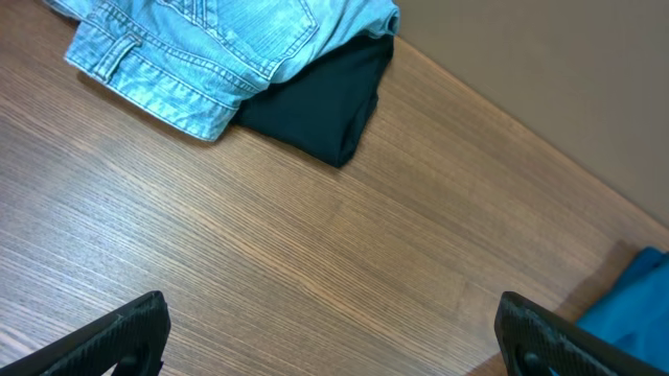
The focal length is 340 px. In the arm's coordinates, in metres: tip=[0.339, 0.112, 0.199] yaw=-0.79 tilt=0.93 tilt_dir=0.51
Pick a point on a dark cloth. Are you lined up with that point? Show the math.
Dark cloth: at (312, 111)
Spot straight below the gripper: (245, 329)
Offset right in the picture ≈ 0.038 m
Offset up in the picture ≈ 0.203 m
Picture right, in the arm's axes = (cos(yaw), sin(yaw)) = (cos(-0.79), sin(-0.79)) = (0.704, -0.710)
Picture up, in the arm's axes = (-sin(yaw), cos(yaw)) = (0.710, 0.704)
Move = offset right · picture right + offset up · picture up = 0.038 · (0.704, -0.710) + 0.203 · (0.710, 0.704) = (0.171, 0.116) m
Goal = tip + move = (0.339, 0.112) + (0.171, 0.116) = (0.510, 0.228) m
Length of the move = √(0.171² + 0.116²) = 0.207 m
Lined up (within 0.02 m)? 0.207 ≥ 0.02, so no
